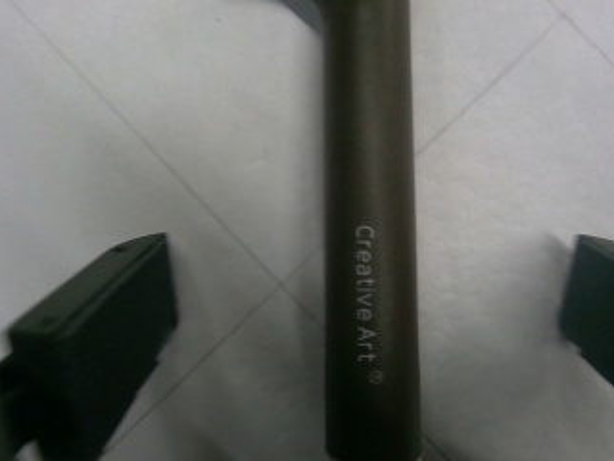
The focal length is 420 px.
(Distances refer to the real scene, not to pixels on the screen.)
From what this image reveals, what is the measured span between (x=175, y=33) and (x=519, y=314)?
0.345 feet

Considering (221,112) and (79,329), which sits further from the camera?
(221,112)

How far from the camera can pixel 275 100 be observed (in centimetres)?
9.9

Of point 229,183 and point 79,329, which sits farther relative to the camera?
point 229,183

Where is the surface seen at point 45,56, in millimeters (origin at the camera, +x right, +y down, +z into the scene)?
(-63, -42, 103)

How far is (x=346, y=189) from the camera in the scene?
8.4 cm

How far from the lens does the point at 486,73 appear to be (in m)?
0.096

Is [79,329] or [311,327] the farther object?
[311,327]

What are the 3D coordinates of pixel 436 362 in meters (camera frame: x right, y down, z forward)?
(0.030, 0.031, 0.096)

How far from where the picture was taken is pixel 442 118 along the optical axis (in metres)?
0.097

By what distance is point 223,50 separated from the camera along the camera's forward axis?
0.329ft

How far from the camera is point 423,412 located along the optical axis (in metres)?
0.096

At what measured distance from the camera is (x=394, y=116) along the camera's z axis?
0.085m

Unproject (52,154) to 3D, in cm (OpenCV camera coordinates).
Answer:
(-6.1, -1.8, 10.2)

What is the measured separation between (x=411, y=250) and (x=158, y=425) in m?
0.072

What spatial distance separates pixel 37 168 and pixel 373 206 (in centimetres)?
8.1

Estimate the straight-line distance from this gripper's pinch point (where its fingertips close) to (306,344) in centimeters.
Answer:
2.9

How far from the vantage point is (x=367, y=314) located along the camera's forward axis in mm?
80

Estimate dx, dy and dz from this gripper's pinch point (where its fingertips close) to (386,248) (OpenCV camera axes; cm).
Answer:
(0.1, -0.3, -3.0)

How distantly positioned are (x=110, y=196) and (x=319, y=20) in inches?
2.56

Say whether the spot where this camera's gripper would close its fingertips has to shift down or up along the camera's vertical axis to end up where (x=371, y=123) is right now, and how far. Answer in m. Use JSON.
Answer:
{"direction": "up", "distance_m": 0.028}

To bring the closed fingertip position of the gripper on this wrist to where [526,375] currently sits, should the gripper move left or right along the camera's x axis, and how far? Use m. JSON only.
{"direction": "right", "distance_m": 0.037}

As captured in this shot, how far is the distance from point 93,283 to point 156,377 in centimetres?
4.1

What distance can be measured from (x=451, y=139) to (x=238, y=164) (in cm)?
5.1

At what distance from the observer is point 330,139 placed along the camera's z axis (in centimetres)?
8.8
